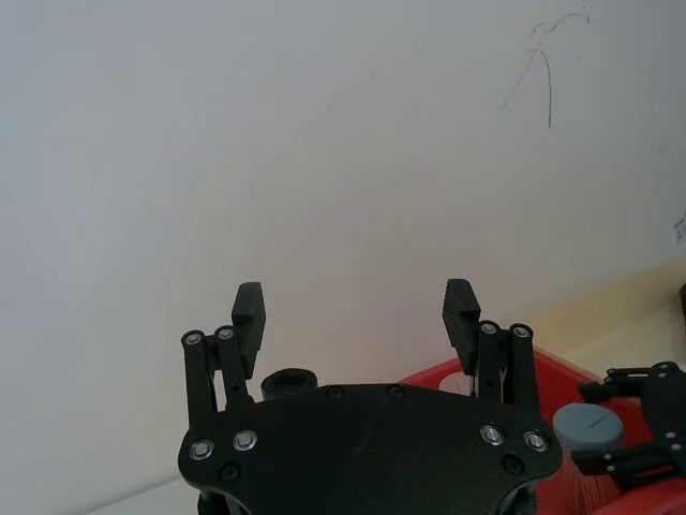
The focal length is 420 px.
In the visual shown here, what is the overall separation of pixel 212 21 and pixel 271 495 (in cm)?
44.4

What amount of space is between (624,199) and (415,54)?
1.392 feet

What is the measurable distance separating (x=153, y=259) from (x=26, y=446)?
234 mm

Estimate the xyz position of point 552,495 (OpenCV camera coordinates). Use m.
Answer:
(0.195, 0.219, 0.387)

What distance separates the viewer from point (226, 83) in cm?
43.3

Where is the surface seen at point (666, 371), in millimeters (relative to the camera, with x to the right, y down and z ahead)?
(227, 79, 292)

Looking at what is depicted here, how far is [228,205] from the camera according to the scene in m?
0.465

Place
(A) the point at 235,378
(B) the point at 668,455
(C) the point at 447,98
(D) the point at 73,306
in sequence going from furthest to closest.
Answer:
(C) the point at 447,98 → (D) the point at 73,306 → (B) the point at 668,455 → (A) the point at 235,378

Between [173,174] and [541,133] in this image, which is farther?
[541,133]

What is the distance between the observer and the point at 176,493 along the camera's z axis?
0.492 meters

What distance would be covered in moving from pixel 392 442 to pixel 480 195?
1.717 feet

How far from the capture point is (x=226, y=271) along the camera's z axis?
485 millimetres

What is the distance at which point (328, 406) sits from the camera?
0.382ft

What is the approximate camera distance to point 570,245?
2.117ft

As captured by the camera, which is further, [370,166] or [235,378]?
[370,166]

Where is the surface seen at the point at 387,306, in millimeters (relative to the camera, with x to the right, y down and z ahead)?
(61, 63, 567)

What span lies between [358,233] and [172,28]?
0.969 ft

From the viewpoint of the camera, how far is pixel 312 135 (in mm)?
479

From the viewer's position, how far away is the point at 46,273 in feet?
1.375

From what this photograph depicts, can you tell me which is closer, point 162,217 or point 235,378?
point 235,378

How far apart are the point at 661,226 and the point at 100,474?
88.7 cm

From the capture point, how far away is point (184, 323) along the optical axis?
478mm

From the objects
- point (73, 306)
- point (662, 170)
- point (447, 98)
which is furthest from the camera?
point (662, 170)
